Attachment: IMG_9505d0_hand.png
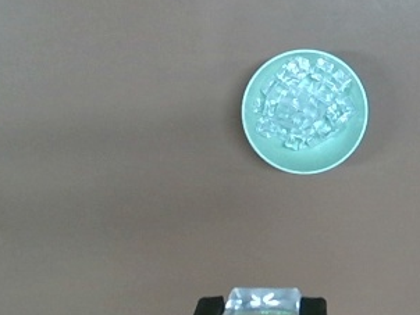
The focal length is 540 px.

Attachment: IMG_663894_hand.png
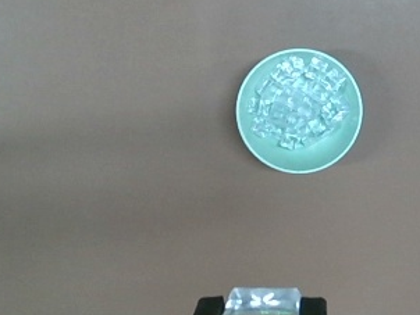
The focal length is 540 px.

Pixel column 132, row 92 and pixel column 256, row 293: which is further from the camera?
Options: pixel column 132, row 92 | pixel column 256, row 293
pixel column 132, row 92

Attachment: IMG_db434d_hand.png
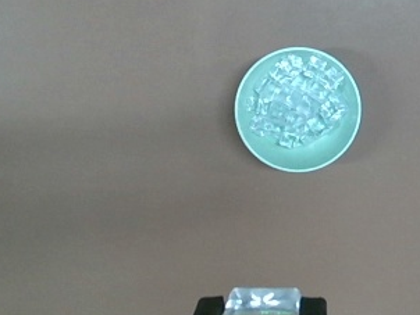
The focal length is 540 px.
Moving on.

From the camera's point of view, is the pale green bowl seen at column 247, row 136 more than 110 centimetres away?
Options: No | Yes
No

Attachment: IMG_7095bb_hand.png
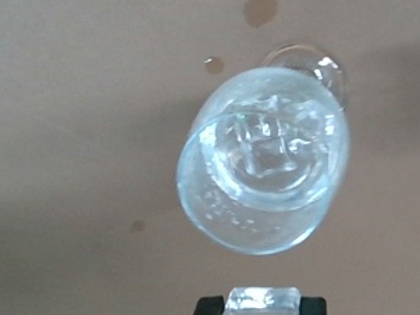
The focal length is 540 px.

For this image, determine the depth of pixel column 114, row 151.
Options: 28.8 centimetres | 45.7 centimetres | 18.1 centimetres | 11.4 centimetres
45.7 centimetres

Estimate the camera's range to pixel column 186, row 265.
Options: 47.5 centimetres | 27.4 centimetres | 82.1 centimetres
47.5 centimetres

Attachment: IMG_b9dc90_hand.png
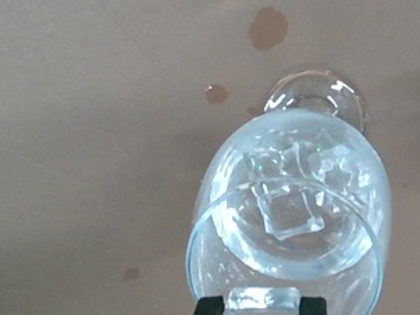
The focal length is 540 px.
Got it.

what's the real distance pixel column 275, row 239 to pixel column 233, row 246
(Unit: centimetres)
1.7 centimetres

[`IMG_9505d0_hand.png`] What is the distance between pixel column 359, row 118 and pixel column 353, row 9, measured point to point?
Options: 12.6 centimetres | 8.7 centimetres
12.6 centimetres

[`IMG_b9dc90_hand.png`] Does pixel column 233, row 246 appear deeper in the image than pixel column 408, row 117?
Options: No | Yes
No

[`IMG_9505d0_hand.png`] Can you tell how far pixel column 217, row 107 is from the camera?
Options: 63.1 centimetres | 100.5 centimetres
63.1 centimetres

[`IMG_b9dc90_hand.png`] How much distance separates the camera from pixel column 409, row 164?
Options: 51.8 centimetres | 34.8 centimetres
34.8 centimetres

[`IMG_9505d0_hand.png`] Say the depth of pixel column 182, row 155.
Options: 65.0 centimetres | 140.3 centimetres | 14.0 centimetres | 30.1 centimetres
65.0 centimetres

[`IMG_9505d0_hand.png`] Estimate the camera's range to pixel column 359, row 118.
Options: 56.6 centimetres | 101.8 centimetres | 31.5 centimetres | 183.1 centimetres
56.6 centimetres

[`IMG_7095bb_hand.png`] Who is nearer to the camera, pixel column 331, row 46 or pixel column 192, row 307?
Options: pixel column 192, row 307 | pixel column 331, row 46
pixel column 331, row 46

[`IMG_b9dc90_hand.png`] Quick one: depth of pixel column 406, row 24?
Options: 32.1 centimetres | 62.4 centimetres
32.1 centimetres

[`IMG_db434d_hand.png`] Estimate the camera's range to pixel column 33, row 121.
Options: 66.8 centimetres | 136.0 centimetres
66.8 centimetres

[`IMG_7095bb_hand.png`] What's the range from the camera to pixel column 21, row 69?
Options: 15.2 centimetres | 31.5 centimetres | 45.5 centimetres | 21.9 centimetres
45.5 centimetres

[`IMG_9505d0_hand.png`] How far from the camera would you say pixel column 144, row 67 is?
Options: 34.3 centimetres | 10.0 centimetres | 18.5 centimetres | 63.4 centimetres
63.4 centimetres

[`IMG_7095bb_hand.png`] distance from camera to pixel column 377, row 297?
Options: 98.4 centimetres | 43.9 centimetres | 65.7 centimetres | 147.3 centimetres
43.9 centimetres

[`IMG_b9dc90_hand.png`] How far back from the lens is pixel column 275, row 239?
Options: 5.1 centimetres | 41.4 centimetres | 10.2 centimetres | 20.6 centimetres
20.6 centimetres

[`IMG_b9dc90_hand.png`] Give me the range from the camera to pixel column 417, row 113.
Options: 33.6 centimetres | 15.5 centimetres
33.6 centimetres

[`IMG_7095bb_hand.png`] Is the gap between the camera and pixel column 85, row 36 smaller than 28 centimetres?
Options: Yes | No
No

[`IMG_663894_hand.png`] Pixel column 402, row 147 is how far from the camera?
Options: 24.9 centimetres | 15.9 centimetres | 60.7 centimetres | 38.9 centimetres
60.7 centimetres

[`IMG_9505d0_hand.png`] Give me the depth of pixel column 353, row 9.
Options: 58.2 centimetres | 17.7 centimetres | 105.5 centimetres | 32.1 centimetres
58.2 centimetres

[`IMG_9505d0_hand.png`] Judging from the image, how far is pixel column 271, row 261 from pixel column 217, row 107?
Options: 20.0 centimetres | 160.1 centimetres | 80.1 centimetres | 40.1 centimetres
20.0 centimetres

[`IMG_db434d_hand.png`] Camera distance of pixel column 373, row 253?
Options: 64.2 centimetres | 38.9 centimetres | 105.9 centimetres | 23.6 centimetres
64.2 centimetres

